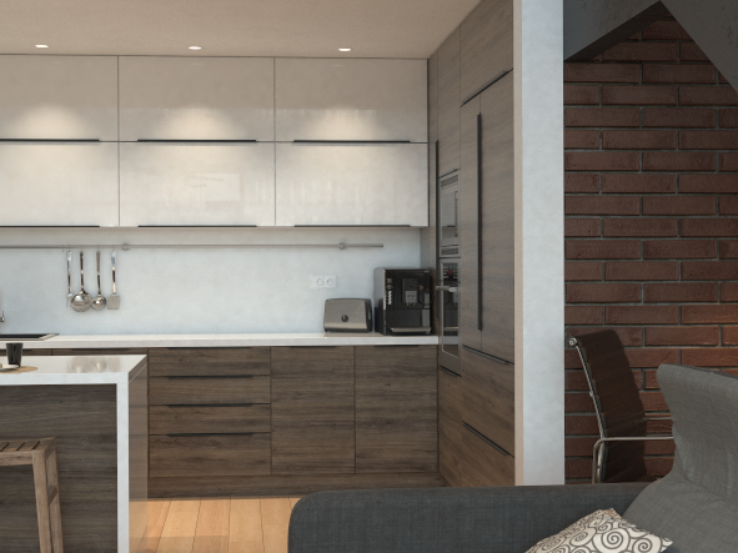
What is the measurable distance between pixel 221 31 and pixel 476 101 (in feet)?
4.51

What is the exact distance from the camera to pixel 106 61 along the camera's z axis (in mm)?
6039

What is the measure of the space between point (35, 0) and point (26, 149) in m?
1.38

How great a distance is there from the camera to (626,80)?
4228mm

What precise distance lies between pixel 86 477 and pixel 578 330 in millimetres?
1964

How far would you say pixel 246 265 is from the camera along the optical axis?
21.2 ft

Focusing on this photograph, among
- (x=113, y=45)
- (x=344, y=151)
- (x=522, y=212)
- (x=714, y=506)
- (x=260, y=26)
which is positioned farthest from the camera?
(x=344, y=151)

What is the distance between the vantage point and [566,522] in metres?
2.88

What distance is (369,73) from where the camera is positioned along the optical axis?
621cm

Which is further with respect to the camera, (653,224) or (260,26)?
(260,26)

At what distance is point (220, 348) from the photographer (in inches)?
231

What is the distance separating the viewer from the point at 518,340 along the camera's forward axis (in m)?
4.26

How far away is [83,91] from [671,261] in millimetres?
3381

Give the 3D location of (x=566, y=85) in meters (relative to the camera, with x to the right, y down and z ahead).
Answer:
(0.74, -0.72, 4.21)

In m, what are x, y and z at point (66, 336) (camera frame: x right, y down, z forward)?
(-1.68, 0.33, 6.09)

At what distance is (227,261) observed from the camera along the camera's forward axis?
6443 millimetres

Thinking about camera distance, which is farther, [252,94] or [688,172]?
[252,94]

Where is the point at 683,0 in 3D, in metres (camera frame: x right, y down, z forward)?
(0.86, -0.76, 3.07)

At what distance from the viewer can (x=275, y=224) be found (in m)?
6.17

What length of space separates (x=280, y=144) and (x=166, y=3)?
144cm

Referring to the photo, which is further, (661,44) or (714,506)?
(661,44)

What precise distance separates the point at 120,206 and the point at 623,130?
2969mm

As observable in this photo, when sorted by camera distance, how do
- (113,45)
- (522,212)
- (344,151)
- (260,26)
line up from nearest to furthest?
1. (522,212)
2. (260,26)
3. (113,45)
4. (344,151)
